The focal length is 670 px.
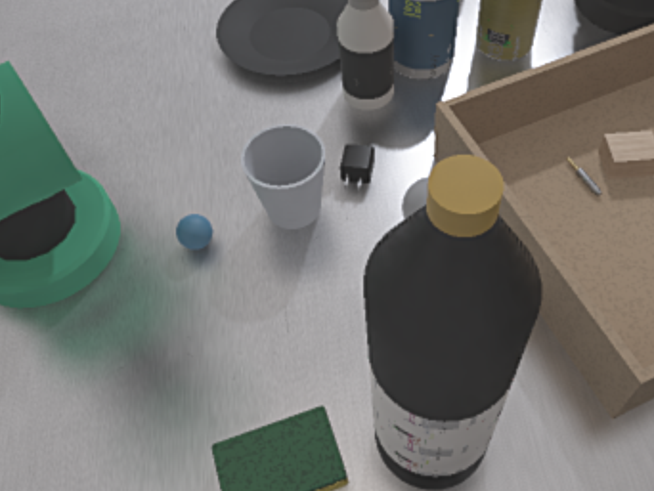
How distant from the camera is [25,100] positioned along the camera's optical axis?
51.0 centimetres

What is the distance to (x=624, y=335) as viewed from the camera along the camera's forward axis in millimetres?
548

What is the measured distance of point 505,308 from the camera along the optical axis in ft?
0.971

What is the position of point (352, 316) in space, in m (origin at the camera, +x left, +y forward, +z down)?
(-0.023, 0.584, 0.061)

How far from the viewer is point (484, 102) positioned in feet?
2.049

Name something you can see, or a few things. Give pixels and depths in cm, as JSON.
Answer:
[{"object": "can", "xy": [423, 14], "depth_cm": 65.8}]

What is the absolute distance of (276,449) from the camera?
50.3cm

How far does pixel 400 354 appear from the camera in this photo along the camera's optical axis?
31.7cm

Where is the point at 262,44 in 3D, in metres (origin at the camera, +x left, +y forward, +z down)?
(0.072, 0.779, -0.231)

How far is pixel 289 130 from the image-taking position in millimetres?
611

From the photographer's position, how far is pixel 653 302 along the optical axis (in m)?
0.561
